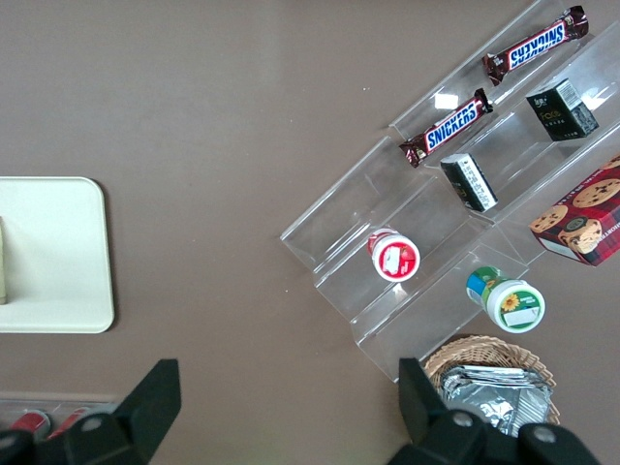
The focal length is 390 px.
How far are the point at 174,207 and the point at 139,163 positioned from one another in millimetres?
86

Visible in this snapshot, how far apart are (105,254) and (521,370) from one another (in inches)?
26.62

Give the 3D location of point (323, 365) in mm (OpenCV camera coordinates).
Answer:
(12, 232, 654)

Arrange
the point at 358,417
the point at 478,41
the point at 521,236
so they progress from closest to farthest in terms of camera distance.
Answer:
1. the point at 521,236
2. the point at 478,41
3. the point at 358,417

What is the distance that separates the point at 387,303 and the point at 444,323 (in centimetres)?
8.1

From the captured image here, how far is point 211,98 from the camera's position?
584mm

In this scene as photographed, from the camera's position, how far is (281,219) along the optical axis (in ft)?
2.014

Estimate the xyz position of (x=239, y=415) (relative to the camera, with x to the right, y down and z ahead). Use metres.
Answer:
(-0.132, 0.322, 0.670)

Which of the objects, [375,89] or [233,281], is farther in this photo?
[233,281]

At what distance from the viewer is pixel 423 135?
514 mm

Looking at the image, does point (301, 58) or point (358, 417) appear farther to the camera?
point (358, 417)

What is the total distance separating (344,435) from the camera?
67.5 cm

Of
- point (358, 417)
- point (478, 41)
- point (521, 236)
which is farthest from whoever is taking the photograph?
point (358, 417)

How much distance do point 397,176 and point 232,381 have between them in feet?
1.441

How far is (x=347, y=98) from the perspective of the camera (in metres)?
0.582

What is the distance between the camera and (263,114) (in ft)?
1.927

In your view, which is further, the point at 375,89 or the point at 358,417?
the point at 358,417

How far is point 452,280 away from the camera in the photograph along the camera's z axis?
506 mm

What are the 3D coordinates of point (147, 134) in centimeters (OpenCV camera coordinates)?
(-26.0, -14.8, 59.6)

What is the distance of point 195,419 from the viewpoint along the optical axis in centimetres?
66.9

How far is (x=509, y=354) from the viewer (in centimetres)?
61.1

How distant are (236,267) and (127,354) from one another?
0.799ft

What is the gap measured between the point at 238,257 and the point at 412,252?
0.313 metres
